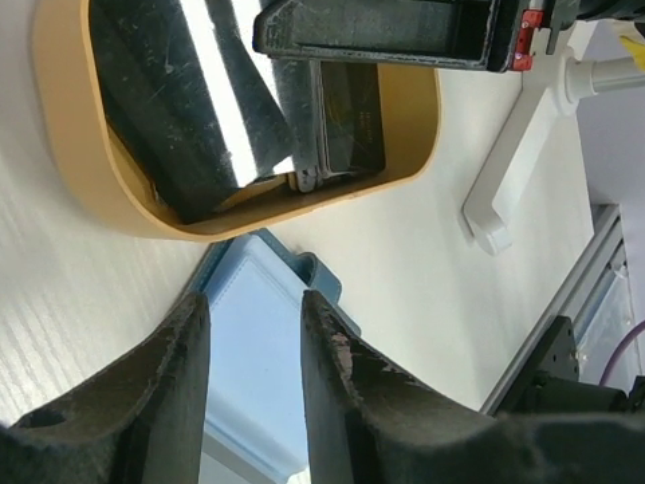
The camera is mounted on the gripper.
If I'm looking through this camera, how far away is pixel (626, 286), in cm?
About 70.1 cm.
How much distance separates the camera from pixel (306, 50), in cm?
About 19.9 cm.
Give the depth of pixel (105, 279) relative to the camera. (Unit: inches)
About 7.9 in.
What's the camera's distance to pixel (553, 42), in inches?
About 8.0 in.
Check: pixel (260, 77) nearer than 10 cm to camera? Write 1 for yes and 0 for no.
0
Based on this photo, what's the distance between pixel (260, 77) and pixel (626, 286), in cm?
About 62.3 cm.
